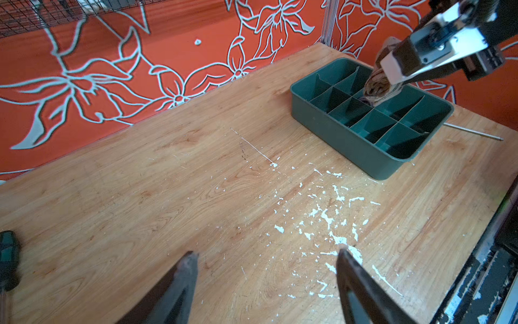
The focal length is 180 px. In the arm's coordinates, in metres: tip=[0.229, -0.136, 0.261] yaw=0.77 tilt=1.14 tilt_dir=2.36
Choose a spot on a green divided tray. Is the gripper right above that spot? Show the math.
Green divided tray: pixel (350, 137)
Going straight down, the gripper lands at: (270, 295)
Offset right in the image: about 0.181 m
Offset up in the image: about 0.250 m
Image right, in the arm's axes = (cos(yaw), sin(yaw)) = (cos(0.77), sin(0.77)) = (0.718, 0.696)
Image up, in the arm's axes = (-sin(yaw), cos(yaw)) = (-0.696, 0.718)
Move = offset right * image right + offset up * image up = 0.181 * (0.718, 0.696) + 0.250 * (-0.696, 0.718) = (-0.044, 0.305) m
Target = tip + move = (0.229, -0.136) + (-0.044, 0.305) = (0.185, 0.169) m
Length of the move = sqrt((-0.044)^2 + 0.305^2) = 0.308 m
Lined up (within 0.02 m)? 0.308 >= 0.02, so no
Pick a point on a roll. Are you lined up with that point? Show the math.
Roll: pixel (377, 87)
Going straight down, the gripper lands at: (270, 295)
Offset right in the image: about 0.178 m
Offset up in the image: about 0.233 m
Image right, in the arm's axes = (cos(yaw), sin(yaw)) = (cos(0.77), sin(0.77)) = (0.718, 0.696)
Image up, in the arm's axes = (-sin(yaw), cos(yaw)) = (-0.696, 0.718)
Move = offset right * image right + offset up * image up = 0.178 * (0.718, 0.696) + 0.233 * (-0.696, 0.718) = (-0.034, 0.291) m
Target = tip + move = (0.229, -0.136) + (-0.034, 0.291) = (0.195, 0.155) m
Length of the move = sqrt((-0.034)^2 + 0.291^2) = 0.293 m
Lined up (within 0.02 m)? 0.293 >= 0.02, so no
